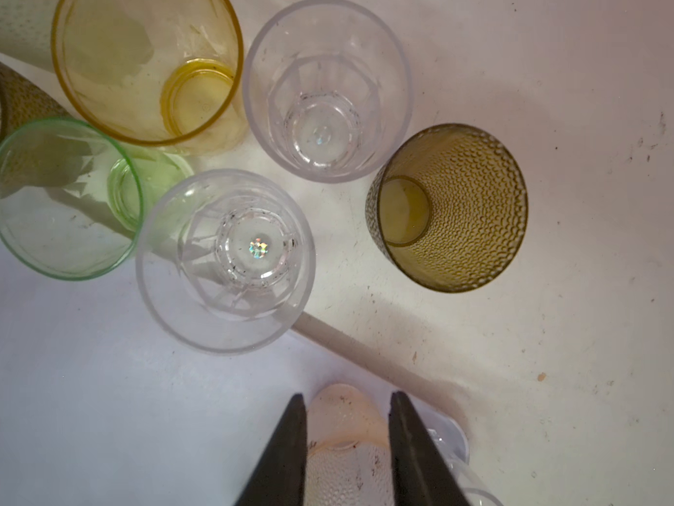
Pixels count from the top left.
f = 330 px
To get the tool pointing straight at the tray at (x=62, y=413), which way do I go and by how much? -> The move is 0.207 meters to the left and 0.131 meters down.
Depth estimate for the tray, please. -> Looks like 0.236 meters.
